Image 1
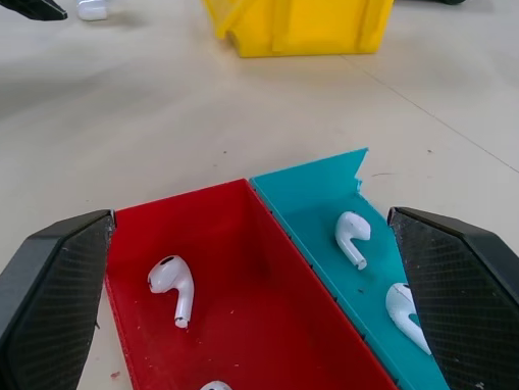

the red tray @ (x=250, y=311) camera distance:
18.5 cm
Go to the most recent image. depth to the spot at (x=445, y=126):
32.3 cm
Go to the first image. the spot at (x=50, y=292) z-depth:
6.4 cm
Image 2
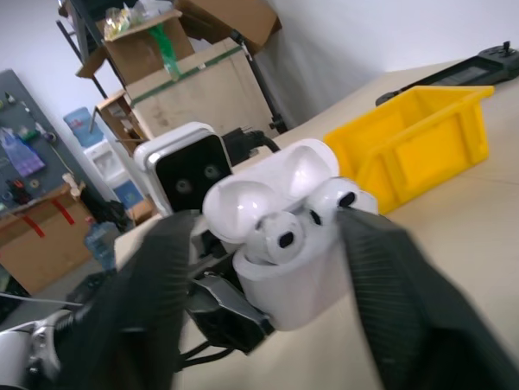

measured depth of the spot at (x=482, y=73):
54.7 cm
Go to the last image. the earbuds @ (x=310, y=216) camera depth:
10.9 cm
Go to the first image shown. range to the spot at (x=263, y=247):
20.0 cm
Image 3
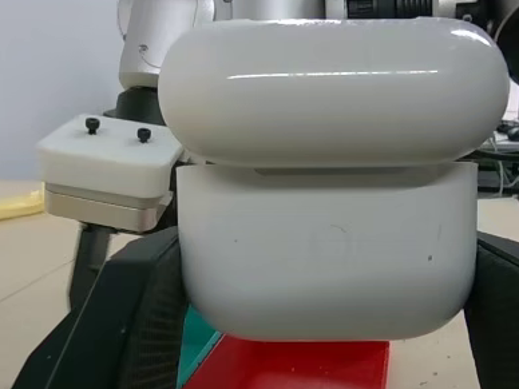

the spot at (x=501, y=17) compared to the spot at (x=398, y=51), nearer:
the spot at (x=398, y=51)
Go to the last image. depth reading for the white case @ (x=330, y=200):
8.3 cm
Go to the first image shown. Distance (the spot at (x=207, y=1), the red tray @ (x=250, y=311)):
34.9 cm
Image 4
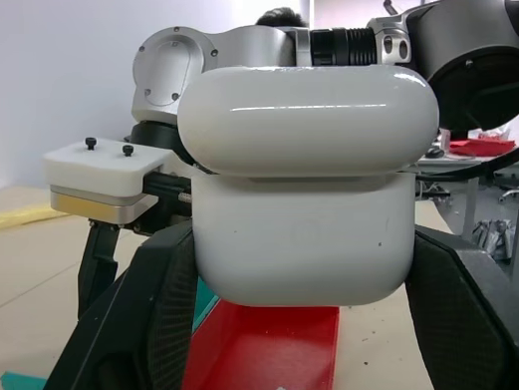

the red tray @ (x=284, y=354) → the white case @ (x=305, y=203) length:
19.8 cm
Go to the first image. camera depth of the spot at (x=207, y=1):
41.8 cm
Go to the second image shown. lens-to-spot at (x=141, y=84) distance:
104.5 cm
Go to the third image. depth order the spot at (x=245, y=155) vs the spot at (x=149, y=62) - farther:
the spot at (x=149, y=62)
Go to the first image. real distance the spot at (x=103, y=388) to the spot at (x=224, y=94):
24.0 cm
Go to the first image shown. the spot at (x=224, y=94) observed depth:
33.1 cm
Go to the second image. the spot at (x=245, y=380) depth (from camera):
26.4 cm
